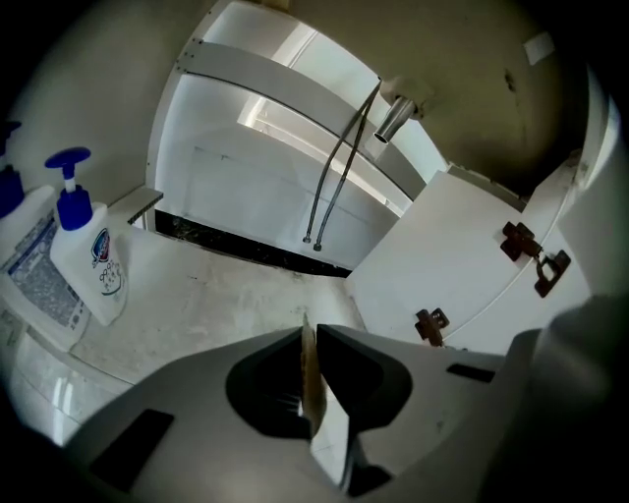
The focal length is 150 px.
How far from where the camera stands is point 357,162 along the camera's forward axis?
0.373m

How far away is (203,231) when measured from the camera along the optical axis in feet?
1.389

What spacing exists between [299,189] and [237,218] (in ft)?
0.693

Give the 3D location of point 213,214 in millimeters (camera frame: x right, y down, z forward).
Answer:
(-309, -117, 398)

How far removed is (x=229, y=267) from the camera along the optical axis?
0.239 meters

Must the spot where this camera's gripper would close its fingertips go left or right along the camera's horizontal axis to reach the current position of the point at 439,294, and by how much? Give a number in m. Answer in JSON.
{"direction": "right", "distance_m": 0.186}

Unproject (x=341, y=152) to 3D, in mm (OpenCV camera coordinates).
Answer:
(70, -258, 338)

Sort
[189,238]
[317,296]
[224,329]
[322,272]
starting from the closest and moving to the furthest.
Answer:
[224,329]
[317,296]
[189,238]
[322,272]

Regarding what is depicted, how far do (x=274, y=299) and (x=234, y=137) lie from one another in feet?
1.280

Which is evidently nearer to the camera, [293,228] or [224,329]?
[224,329]

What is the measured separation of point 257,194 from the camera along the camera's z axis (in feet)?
1.296

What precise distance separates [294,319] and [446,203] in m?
0.337

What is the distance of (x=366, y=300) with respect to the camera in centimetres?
31.2

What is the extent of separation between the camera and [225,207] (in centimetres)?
39.6

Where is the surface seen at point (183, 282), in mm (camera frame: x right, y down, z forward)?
(-190, 43, 172)

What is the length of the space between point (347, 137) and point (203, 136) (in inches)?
14.12

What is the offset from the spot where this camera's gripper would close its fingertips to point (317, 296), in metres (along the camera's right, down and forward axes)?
(-0.001, 0.037, 0.190)

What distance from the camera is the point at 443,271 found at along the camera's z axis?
0.191 m

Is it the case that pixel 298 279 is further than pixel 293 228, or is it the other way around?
pixel 293 228

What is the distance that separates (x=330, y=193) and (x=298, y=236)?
185 mm

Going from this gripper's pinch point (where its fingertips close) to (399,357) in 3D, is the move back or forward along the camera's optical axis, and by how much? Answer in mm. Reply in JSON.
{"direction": "back", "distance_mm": 56}

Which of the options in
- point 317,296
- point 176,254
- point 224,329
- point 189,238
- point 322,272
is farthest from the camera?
point 322,272

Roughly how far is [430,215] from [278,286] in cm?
31.6

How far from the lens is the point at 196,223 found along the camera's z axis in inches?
15.66

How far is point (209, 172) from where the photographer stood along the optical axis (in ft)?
1.056

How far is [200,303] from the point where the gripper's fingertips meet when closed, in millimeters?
174

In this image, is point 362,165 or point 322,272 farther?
point 322,272
